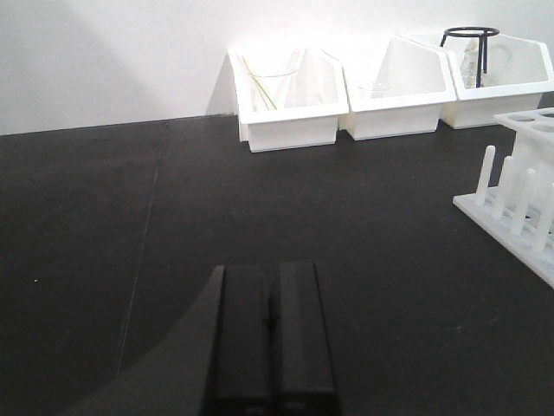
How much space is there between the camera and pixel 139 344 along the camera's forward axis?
321mm

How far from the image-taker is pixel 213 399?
7.0 centimetres

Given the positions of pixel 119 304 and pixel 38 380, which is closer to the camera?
pixel 38 380

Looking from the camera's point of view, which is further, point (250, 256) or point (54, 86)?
point (54, 86)

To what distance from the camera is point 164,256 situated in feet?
1.37

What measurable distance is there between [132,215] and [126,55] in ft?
1.24

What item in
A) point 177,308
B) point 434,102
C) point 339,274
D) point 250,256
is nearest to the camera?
point 177,308

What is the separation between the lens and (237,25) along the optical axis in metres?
0.75

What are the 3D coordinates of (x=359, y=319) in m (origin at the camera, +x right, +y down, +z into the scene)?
(0.073, 0.102, 0.329)

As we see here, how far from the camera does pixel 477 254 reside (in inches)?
15.34

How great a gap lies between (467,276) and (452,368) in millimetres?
102

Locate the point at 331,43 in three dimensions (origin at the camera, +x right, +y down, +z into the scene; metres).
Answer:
(0.120, -0.266, 0.783)

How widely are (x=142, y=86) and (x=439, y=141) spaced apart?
1.696 feet

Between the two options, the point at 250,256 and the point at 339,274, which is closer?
the point at 339,274

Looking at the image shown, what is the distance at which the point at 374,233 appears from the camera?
0.43 m

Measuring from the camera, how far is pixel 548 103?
742mm

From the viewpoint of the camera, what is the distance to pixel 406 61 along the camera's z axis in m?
0.73

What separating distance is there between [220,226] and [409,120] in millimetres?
350

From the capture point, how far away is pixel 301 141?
24.92 inches

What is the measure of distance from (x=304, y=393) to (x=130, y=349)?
28.3 centimetres

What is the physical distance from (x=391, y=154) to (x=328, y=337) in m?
0.54

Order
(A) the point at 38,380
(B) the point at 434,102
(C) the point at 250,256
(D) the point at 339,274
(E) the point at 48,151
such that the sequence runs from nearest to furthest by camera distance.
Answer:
(A) the point at 38,380, (D) the point at 339,274, (C) the point at 250,256, (B) the point at 434,102, (E) the point at 48,151

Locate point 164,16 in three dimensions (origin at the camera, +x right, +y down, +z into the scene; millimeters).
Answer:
(-173, -293, 728)
